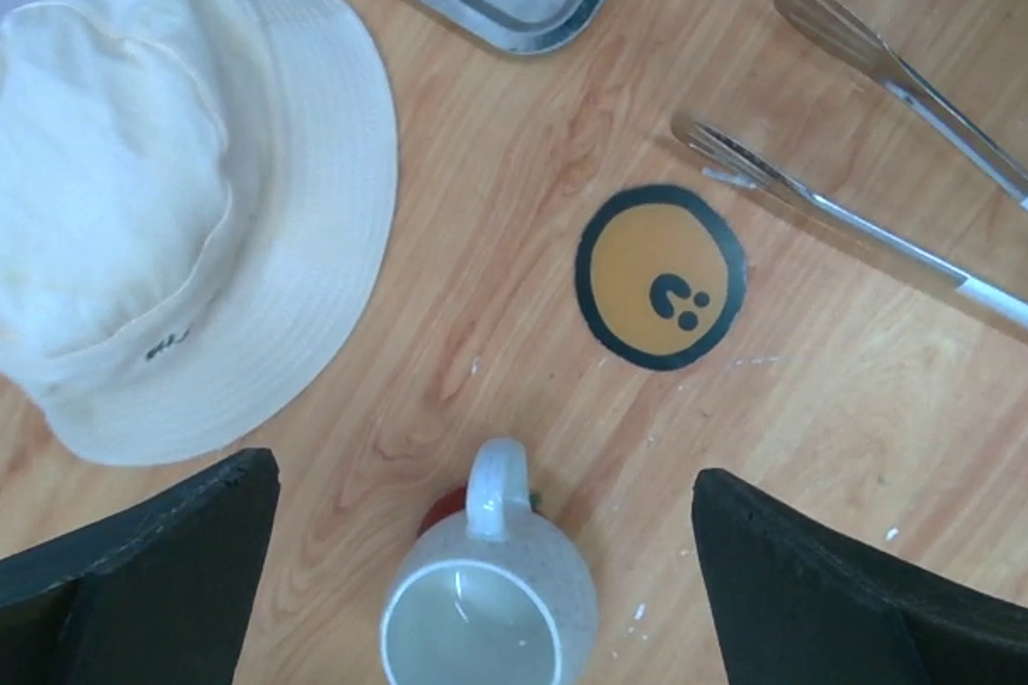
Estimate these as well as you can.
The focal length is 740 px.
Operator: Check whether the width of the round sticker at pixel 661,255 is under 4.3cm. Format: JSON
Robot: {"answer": false}
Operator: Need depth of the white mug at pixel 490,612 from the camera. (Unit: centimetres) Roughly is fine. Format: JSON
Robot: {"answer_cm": 39}
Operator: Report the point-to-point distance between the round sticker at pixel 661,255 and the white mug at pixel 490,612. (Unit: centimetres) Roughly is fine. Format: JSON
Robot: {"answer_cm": 20}
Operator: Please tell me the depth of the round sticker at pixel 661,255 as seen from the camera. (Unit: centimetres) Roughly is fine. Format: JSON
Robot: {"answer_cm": 37}
